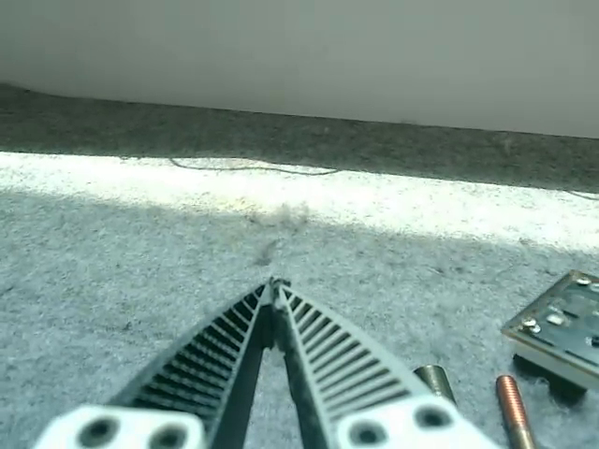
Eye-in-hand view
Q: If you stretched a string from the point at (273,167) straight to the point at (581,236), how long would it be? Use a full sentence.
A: The point at (273,167) and the point at (581,236) are 249 mm apart.
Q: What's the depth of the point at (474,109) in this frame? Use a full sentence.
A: Along the camera's viewing axis, the point at (474,109) is 430 mm out.
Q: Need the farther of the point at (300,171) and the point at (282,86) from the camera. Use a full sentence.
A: For the point at (300,171) versus the point at (282,86), the deeper object is the point at (282,86).
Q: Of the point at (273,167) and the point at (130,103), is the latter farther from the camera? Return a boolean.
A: True
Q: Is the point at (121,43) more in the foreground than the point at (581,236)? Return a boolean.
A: False
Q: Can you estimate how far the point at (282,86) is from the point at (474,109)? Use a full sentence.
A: In the real scene, the point at (474,109) and the point at (282,86) are separated by 199 mm, point to point.
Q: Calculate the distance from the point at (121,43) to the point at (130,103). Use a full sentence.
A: The point at (121,43) and the point at (130,103) sit about 64 mm from each other.
